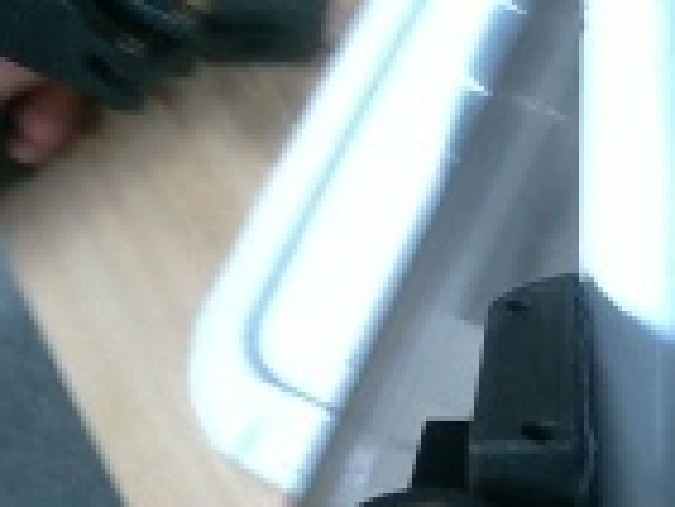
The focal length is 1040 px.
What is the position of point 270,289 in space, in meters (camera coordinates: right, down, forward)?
(-0.018, 0.011, 0.314)

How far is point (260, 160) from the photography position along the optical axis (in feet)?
1.143

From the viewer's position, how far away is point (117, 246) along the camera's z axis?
37.2 centimetres

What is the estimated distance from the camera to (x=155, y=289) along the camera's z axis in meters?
0.353

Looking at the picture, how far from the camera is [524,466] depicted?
0.076 meters

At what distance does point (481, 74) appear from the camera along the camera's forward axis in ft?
0.824

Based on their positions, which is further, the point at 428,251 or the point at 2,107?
the point at 2,107

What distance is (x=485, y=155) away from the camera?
10.28 inches

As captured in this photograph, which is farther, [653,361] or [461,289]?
[461,289]

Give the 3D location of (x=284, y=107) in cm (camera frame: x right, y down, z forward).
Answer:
(-1.5, -4.7, 35.3)

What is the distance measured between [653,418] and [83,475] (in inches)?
51.09

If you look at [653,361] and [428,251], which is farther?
[428,251]

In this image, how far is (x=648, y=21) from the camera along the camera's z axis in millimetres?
116

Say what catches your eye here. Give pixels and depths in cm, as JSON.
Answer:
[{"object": "white marker", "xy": [648, 107], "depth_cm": 11.2}]

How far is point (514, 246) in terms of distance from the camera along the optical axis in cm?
26.7

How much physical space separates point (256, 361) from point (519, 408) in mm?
228

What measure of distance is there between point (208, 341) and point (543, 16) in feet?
0.451

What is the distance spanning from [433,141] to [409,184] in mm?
14
